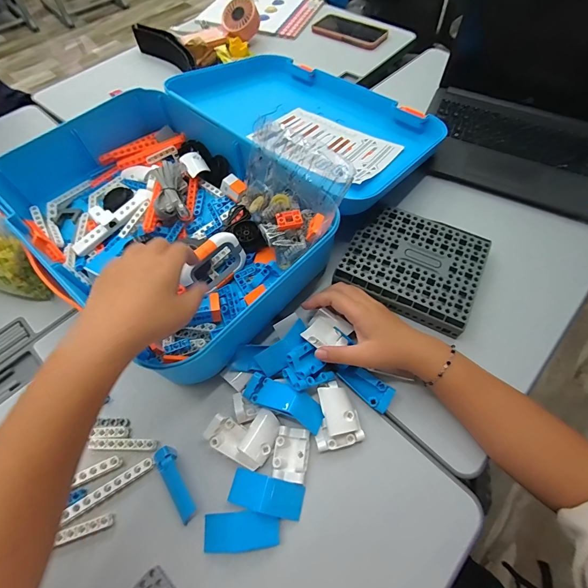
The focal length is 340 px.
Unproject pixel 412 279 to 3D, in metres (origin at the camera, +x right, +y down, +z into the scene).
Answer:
(0.151, -0.019, 0.426)

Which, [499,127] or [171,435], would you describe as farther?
[499,127]

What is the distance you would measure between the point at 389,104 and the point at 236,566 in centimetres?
65.5

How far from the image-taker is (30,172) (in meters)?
0.479

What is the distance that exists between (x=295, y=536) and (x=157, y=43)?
0.887 meters

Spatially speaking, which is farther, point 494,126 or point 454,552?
point 494,126

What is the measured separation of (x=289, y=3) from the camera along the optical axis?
82.1 cm

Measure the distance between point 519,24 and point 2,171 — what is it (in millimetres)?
868

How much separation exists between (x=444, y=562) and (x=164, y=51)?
94.4 cm

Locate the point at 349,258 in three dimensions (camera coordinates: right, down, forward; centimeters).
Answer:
(7.3, -4.7, 44.2)

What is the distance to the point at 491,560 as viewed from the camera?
2.583 ft

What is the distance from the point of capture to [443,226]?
46.1 centimetres

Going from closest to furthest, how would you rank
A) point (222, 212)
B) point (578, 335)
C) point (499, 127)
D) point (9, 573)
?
1. point (9, 573)
2. point (222, 212)
3. point (499, 127)
4. point (578, 335)

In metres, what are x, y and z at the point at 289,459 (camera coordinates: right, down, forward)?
(-0.004, 0.171, 0.357)

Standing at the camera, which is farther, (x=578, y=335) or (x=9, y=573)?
(x=578, y=335)

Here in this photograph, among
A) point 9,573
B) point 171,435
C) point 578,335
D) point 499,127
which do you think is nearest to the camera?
point 9,573

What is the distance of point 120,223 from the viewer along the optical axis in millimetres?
475

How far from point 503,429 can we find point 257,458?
9.59 inches

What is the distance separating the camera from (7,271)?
1.349 ft

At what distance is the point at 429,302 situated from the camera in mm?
411

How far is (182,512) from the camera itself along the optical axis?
32.7cm

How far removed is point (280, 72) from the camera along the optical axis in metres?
0.643

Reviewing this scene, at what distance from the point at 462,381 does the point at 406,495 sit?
127 millimetres
